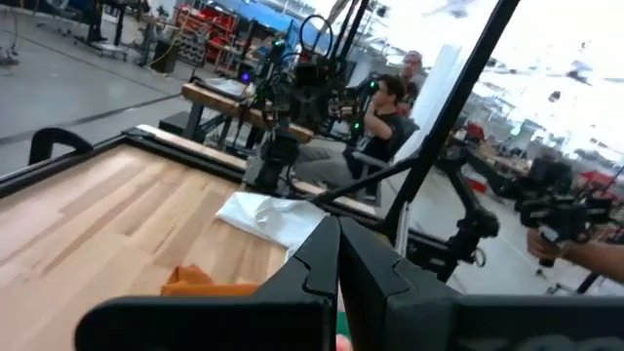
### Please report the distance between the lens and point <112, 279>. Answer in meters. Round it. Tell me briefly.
Point <112, 279> lies at roughly 0.4 m from the camera.

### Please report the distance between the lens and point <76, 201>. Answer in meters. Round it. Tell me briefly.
Point <76, 201> lies at roughly 0.5 m from the camera.

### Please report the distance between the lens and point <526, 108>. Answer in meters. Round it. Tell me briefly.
Point <526, 108> lies at roughly 4.5 m from the camera.

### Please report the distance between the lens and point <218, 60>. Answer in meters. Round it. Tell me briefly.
Point <218, 60> lies at roughly 4.6 m from the camera.

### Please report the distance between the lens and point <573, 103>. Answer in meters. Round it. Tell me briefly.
Point <573, 103> lies at roughly 4.3 m from the camera.

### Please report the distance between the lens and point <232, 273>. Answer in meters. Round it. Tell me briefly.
Point <232, 273> lies at roughly 0.5 m from the camera.

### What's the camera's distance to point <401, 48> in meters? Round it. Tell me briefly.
The depth of point <401, 48> is 4.4 m.

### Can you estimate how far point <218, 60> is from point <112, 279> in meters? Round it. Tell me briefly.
The direct distance between point <112, 279> and point <218, 60> works out to 4.7 m.

